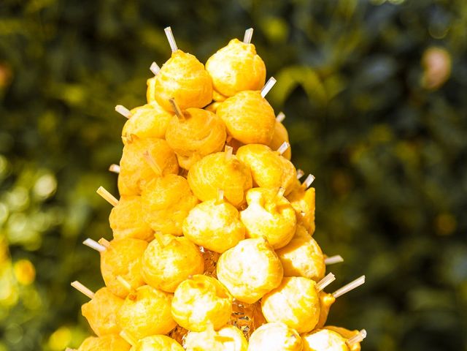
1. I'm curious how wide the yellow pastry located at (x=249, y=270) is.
Roughly 1.4 inches.
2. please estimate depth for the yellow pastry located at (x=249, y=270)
Roughly 20.1 inches.
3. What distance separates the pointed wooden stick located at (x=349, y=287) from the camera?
Roughly 21.0 inches.
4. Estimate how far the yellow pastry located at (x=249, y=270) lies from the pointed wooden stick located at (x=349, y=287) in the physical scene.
Roughly 2.6 inches.
